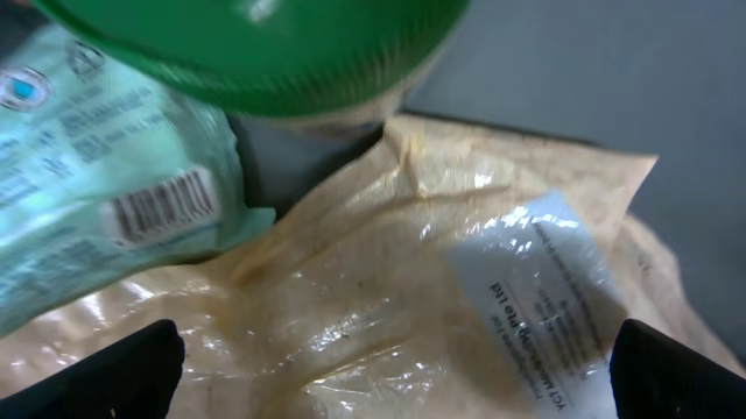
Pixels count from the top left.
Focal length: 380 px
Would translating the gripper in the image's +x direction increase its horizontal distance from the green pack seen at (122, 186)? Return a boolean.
true
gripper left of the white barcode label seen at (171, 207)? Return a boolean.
false
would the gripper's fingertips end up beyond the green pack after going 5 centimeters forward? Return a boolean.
true
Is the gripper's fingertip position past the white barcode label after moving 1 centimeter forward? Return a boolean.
false
